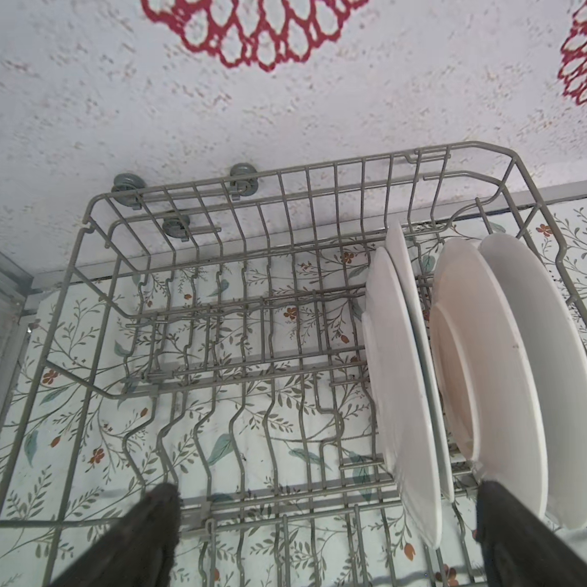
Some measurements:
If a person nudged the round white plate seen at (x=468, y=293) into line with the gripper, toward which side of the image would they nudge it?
Left.
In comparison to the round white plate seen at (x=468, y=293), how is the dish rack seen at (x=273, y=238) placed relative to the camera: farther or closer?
Farther.
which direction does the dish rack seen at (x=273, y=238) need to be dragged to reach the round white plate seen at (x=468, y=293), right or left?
Right.
